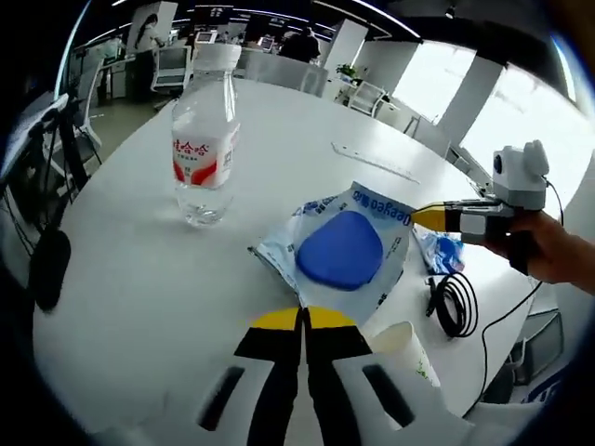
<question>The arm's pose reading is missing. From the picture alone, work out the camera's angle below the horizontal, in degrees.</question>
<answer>46</answer>
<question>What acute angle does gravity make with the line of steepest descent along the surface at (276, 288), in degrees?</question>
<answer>90</answer>
